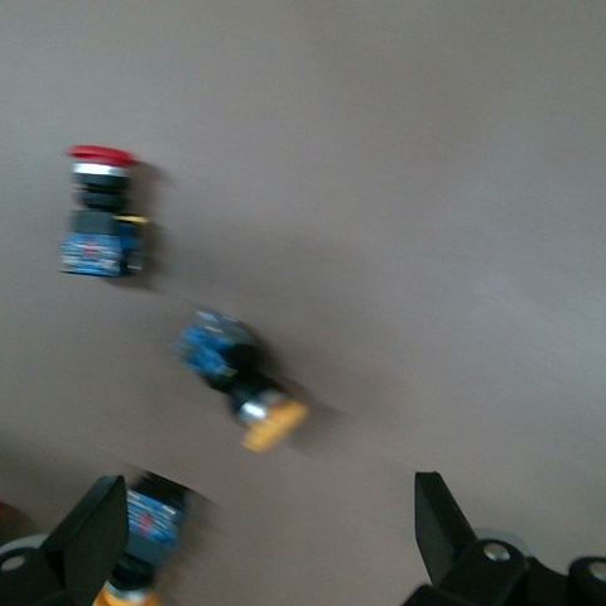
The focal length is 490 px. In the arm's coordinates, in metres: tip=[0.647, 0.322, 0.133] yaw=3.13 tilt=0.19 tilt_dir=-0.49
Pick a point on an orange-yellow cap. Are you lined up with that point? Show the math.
Orange-yellow cap: pixel (284, 415)
Spot straight below the gripper: (321, 395)
Gap right in the picture ≈ -0.015 m
Gap up in the picture ≈ -0.004 m
Picture right, in the arm's axes = (cos(yaw), sin(yaw)) = (cos(3.13), sin(3.13)) = (-1.000, 0.012)
Picture up, in the arm's axes = (-sin(yaw), cos(yaw)) = (-0.012, -1.000)
Move = gap right · picture right + gap up · picture up = -0.015 · (-1.000, 0.012) + (-0.004) · (-0.012, -1.000) = (0.015, 0.004) m
Target = tip + move = (0.647, 0.322) + (0.015, 0.004) = (0.662, 0.326) m
Distance to move = √(0.015² + 0.004²) = 0.016 m
Lined up (within 0.02 m)? 0.016 < 0.02, so yes
